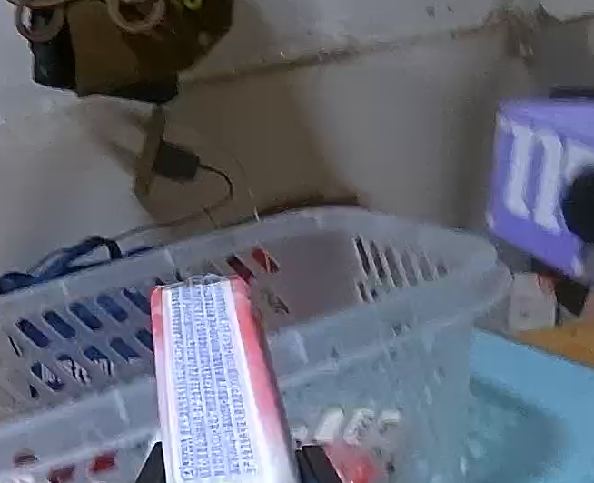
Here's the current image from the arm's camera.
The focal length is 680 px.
more distant of the spot at pixel (311, 248) / the spot at pixel (422, 321): spot at pixel (311, 248)
the spot at pixel (133, 53) z distance from camera (cm): 80
the spot at pixel (137, 327) depth (cm): 38
distance camera to the spot at pixel (144, 207) (cm): 105
